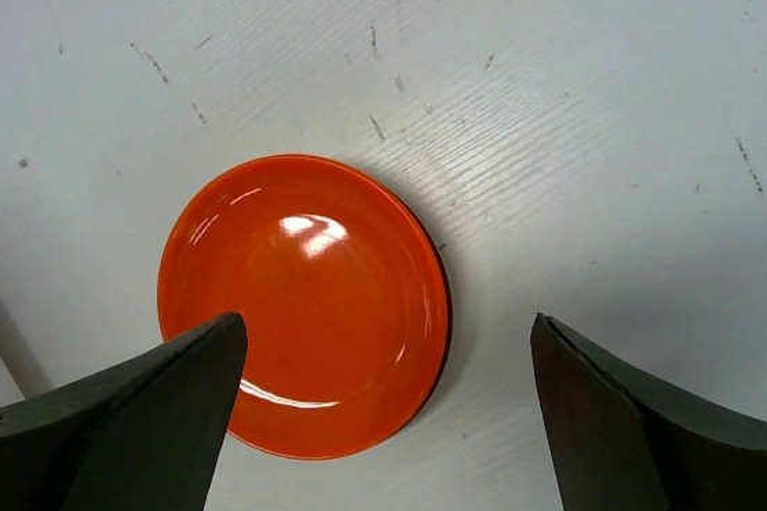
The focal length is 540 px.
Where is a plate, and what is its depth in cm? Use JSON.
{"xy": [307, 305], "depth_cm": 27.8}
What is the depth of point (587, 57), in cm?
24.8
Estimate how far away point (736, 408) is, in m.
0.246
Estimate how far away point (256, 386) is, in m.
0.286
